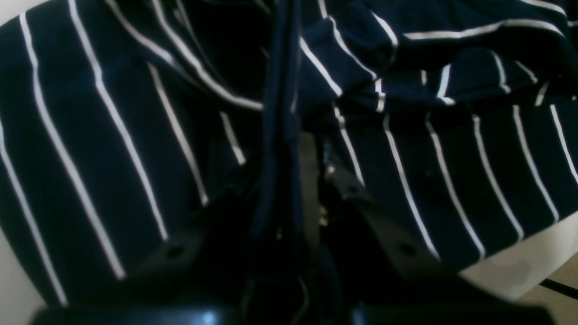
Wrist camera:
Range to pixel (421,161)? It's roughly 16.4 cm from the lens.
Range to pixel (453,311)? It's roughly 3.9 cm from the lens.
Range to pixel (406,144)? It's roughly 16.2 cm from the lens.
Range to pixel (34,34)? It's roughly 14.2 cm from the lens.
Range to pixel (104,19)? It's roughly 14.7 cm from the lens.
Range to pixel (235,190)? It's roughly 8.7 cm from the lens.
